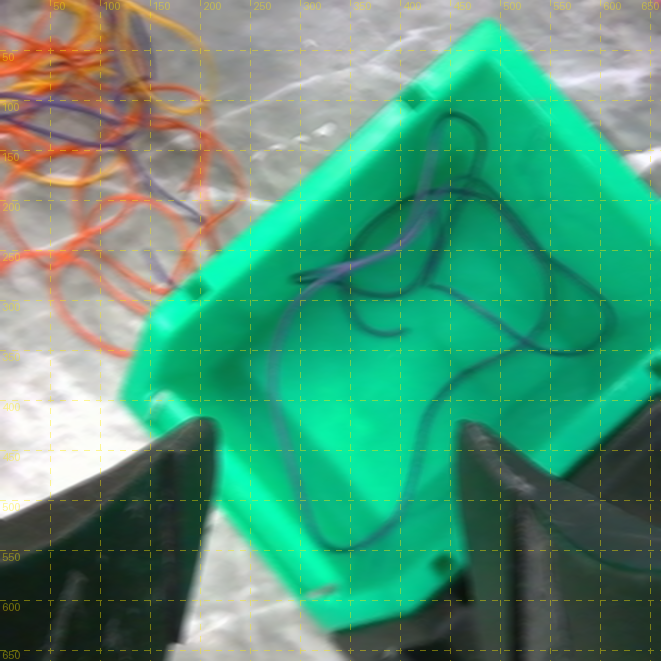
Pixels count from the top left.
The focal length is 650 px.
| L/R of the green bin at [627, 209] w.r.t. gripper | Right |
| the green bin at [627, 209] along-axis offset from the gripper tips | 7.8 cm |
